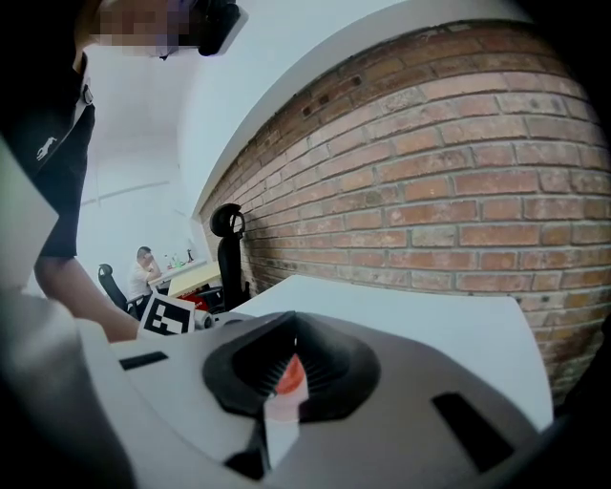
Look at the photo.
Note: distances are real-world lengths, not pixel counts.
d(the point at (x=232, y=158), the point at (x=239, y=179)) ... 135 millimetres
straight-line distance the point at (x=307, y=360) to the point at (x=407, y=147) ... 425 millimetres
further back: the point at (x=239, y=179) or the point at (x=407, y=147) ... the point at (x=239, y=179)
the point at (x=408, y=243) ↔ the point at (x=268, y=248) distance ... 630 millimetres
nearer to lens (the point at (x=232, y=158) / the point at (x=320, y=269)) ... the point at (x=320, y=269)
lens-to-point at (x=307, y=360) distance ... 83 millimetres
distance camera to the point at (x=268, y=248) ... 759 millimetres
